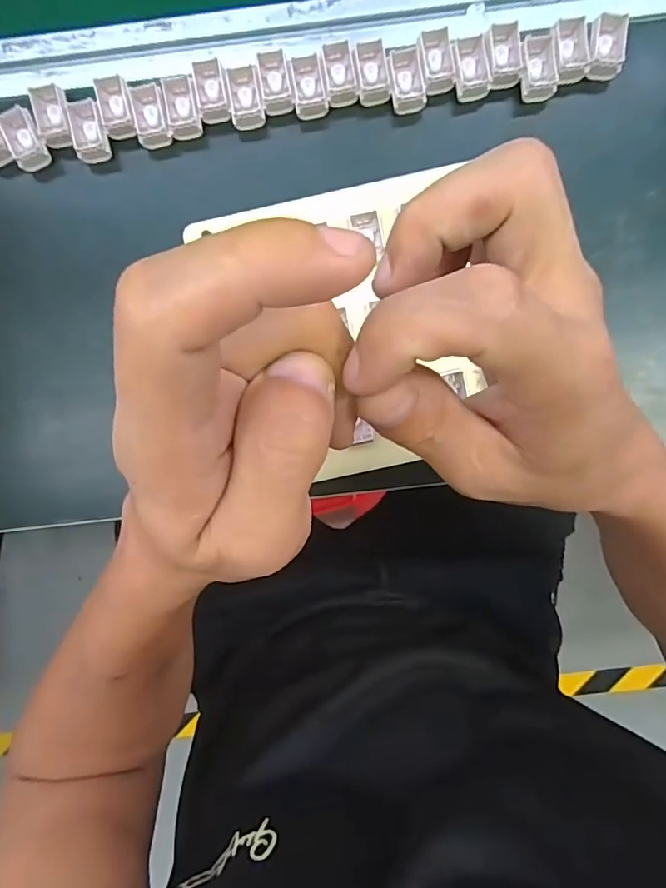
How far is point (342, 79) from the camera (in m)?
0.331
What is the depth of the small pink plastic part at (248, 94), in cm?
33.8
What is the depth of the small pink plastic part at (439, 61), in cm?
33.4
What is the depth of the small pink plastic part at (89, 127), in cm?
34.1
